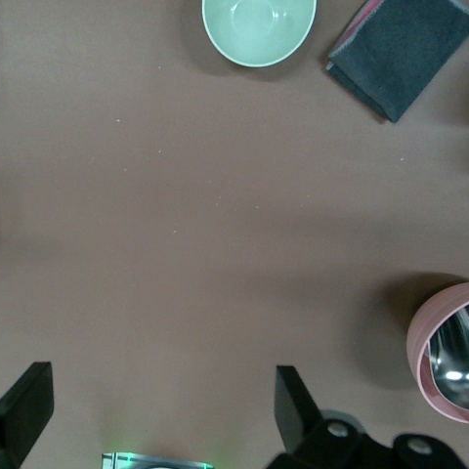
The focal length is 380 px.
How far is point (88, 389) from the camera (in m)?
0.611
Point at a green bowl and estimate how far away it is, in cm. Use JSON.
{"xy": [255, 33], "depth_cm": 44.3}
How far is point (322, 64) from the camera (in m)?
0.459
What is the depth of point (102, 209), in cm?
52.1
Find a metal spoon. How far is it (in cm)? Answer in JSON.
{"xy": [466, 346], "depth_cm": 50.2}
